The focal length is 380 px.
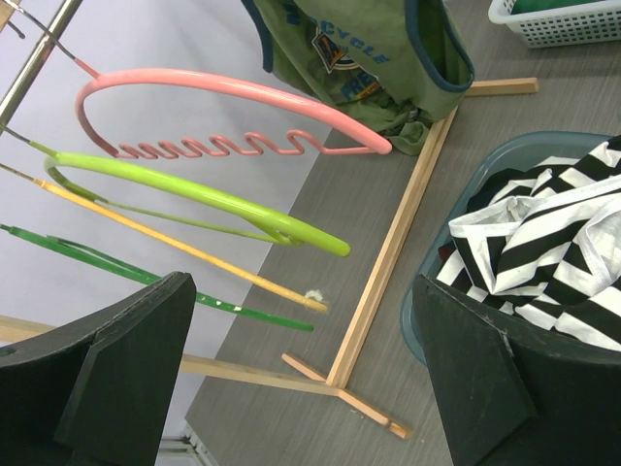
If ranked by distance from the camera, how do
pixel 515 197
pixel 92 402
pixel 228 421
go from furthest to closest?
pixel 228 421 → pixel 515 197 → pixel 92 402

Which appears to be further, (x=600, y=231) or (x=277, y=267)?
(x=277, y=267)

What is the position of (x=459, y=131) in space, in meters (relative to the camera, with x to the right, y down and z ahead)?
(0.271, -0.190, 0.695)

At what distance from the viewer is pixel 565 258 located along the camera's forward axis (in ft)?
1.162

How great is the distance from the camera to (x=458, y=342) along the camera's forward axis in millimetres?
106

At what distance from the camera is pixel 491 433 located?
8.8cm

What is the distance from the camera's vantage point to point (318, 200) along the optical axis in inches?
33.63

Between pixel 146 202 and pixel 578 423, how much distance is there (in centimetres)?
71.0

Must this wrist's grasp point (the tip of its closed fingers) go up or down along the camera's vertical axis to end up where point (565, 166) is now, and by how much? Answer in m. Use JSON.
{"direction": "up", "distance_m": 0.094}

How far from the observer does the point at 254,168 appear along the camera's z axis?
81.0 centimetres

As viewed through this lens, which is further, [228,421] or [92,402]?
[228,421]

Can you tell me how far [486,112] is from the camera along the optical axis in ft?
2.220

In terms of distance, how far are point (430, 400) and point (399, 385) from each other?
52 millimetres

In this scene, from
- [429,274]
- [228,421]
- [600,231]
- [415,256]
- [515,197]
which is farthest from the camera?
[228,421]

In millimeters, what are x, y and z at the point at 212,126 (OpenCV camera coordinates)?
(-190, -207, 724)

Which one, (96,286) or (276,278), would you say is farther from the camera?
(276,278)

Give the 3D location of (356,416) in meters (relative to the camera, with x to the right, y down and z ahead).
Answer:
(0.072, 0.290, 0.604)

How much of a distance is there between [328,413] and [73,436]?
24.61 inches

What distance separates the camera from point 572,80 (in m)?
0.601

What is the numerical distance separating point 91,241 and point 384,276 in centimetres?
50.0

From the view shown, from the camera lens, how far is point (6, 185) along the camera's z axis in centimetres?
55.0

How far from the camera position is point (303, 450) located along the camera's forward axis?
2.094ft

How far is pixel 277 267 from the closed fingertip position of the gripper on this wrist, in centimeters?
71.0

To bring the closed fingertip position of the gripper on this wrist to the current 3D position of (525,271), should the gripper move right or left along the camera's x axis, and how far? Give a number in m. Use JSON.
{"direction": "right", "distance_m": 0.210}

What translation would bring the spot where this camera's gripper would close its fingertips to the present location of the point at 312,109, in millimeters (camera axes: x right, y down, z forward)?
(4, -110, 128)

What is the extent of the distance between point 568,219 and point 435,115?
1.060 feet

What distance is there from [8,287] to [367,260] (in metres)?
0.590
